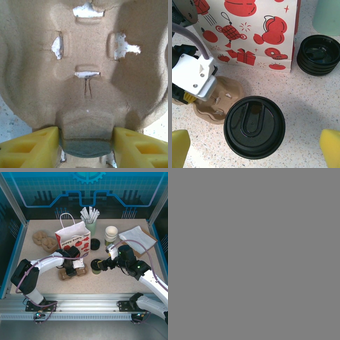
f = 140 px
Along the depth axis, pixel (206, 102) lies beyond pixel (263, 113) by 13.2 cm.
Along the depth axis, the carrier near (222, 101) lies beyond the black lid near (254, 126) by 15.3 cm.
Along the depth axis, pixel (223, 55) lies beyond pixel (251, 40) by 8.3 cm.
